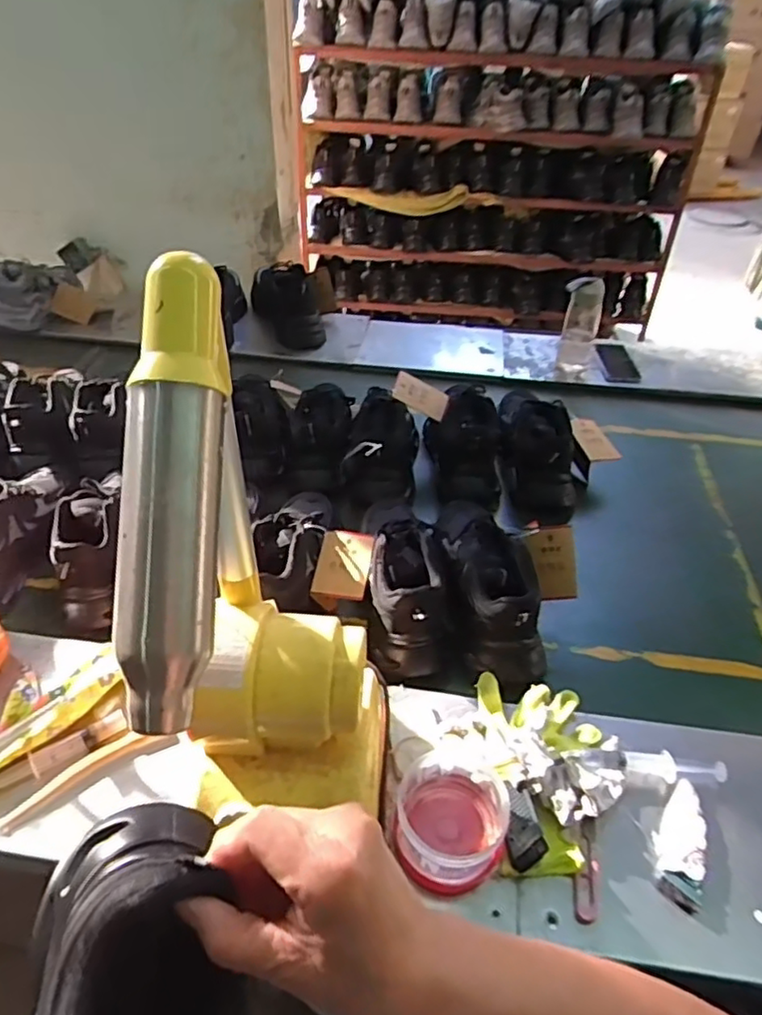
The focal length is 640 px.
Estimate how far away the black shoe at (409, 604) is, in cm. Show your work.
Opposite edges: (400, 504), (416, 683)
Real span across the line of sight: about 23.5 cm
Apparent span = sqrt((416 - 400)^2 + (683 - 504)^2) = 180 px
Distance = focal length * real span / apparent span = 640 * 23.5 / 180 = 83.6 cm
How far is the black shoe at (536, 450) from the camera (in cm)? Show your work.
Opposite edges: (522, 390), (528, 525)
Real span across the line of sight: about 23.0 cm
Apparent span = sqrt((528 - 522)^2 + (525 - 390)^2) = 135 px
Distance = focal length * real span / apparent span = 640 * 23.0 / 135 = 109.0 cm
